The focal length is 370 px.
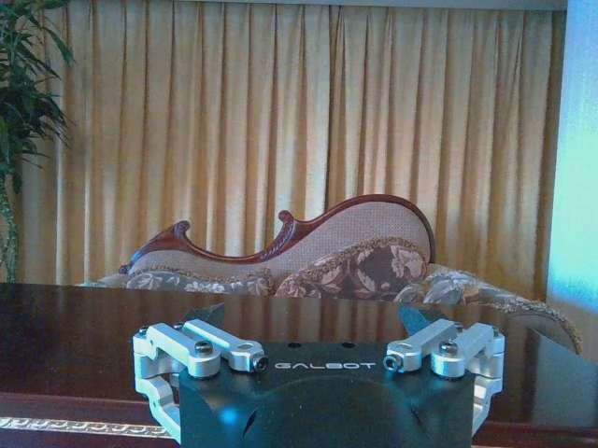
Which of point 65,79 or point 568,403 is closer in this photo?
point 568,403

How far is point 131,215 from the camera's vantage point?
2546 millimetres

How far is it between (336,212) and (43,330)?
61.84 inches

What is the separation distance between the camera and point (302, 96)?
8.104ft

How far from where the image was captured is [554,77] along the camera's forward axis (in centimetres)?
243.7

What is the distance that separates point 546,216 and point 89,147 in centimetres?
317.2

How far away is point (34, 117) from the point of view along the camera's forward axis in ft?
6.539

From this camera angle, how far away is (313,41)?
244.1 centimetres

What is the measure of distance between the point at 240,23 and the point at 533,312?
238.4cm

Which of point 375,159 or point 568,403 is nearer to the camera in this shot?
point 568,403

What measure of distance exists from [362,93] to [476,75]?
2.570ft

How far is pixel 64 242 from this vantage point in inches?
99.98

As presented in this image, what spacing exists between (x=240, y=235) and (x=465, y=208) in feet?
5.135

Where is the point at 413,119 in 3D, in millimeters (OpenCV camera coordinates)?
(809, -735, 2497)

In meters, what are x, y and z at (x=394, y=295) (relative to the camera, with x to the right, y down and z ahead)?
(0.451, 0.315, 1.657)

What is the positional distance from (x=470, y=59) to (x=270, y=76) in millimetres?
1360

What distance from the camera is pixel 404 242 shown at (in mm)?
1734

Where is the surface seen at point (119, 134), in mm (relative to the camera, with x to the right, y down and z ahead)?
(-1216, -632, 2511)

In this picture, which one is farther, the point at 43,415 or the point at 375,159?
the point at 375,159

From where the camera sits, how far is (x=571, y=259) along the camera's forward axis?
1.917 meters

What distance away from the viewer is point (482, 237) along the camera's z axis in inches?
98.07
